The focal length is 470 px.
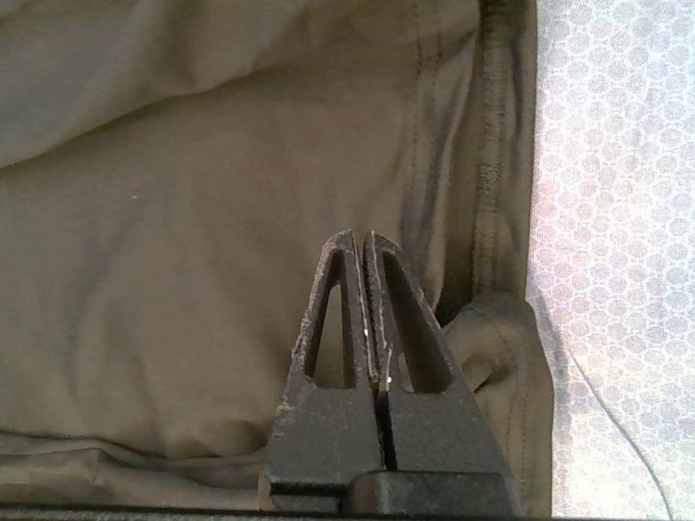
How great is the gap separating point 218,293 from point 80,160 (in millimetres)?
79

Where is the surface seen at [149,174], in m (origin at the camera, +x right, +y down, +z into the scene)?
(-0.078, -0.034, 0.178)

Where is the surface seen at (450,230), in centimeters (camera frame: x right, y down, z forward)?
(3.7, -1.1, 17.3)

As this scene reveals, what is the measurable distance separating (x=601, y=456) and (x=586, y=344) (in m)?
0.046

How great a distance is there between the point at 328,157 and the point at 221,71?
0.048m

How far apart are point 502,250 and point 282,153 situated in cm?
8.9

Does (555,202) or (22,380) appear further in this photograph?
(22,380)

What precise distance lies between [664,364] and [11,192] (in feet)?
0.878

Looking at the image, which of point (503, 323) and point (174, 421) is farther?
point (174, 421)

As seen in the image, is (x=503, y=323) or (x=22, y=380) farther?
(x=22, y=380)

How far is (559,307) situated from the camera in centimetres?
17.7

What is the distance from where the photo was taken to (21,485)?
225 mm

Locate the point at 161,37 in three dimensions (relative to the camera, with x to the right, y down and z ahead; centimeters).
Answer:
(-6.1, -7.3, 14.9)

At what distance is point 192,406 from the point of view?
0.193 metres

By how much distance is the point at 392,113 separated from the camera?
0.551ft

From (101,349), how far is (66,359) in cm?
2.1

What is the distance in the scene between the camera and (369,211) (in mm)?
177

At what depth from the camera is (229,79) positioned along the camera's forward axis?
16.0cm

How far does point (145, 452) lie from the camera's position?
0.685 ft

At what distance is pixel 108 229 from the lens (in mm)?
187

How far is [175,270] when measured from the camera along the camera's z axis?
18.4cm
